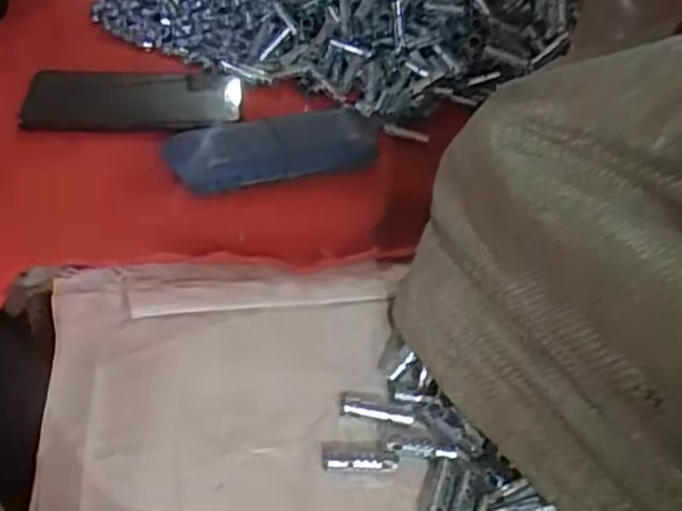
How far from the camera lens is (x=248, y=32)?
2.132 feet

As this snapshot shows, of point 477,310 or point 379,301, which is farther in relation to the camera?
point 379,301

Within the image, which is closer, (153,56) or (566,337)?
(566,337)

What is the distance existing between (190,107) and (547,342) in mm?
354

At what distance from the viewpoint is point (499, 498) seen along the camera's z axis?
36.2 cm

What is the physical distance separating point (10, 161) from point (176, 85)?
0.445ft

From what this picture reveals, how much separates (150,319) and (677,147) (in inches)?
11.99

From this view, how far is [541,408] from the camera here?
347mm

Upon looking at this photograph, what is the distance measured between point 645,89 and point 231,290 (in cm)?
26.2

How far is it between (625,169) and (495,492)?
172 millimetres

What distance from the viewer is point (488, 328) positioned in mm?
378

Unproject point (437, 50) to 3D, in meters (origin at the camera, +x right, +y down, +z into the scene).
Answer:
(0.083, -0.177, 0.626)

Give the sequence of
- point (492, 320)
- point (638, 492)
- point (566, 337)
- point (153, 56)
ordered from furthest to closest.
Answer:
1. point (153, 56)
2. point (492, 320)
3. point (566, 337)
4. point (638, 492)

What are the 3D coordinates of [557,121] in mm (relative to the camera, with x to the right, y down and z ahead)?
(114, -71, 383)

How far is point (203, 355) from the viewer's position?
0.425 metres

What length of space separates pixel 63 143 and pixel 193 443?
0.275 metres

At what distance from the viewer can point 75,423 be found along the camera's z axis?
1.272 ft

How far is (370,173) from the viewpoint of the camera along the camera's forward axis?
54.0 cm

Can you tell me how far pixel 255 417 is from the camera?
0.396m

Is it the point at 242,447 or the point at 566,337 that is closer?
the point at 566,337

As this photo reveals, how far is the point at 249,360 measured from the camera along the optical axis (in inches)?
16.73

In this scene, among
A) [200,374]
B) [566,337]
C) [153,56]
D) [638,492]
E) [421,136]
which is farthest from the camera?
[153,56]

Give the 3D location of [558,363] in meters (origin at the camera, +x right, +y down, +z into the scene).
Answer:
(0.104, 0.052, 0.348)
